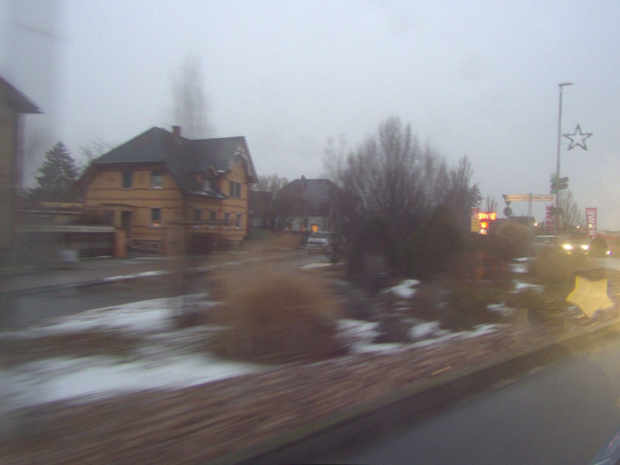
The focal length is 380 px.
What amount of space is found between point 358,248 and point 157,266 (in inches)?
186

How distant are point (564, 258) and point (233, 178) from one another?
95.0ft

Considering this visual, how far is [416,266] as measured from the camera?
38.7ft

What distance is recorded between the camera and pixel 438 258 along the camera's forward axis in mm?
11233

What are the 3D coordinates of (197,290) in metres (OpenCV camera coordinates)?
(-2.00, 1.00, 6.99)

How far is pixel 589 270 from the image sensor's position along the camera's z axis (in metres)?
9.48

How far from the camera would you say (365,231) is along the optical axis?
30.5 feet

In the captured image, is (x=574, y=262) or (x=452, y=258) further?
(x=574, y=262)

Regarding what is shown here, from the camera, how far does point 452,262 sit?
9.45 meters

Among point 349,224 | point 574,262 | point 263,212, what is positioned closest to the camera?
point 574,262

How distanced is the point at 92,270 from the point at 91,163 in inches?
748

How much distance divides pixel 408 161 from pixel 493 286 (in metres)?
10.4

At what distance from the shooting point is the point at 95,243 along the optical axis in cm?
2391

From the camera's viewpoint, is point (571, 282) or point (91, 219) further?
point (91, 219)

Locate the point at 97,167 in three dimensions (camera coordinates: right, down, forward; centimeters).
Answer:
(-1706, -508, 3176)

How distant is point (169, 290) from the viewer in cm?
645

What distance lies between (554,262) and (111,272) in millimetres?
16264

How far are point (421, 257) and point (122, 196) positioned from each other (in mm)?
26942

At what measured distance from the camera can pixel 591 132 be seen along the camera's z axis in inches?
698

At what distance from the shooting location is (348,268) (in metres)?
9.40

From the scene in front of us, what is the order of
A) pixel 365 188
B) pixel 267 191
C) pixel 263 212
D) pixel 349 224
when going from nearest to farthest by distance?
1. pixel 349 224
2. pixel 365 188
3. pixel 263 212
4. pixel 267 191

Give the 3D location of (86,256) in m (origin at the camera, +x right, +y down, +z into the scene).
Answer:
(-12.60, 1.31, 22.39)

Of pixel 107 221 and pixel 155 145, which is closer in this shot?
pixel 155 145
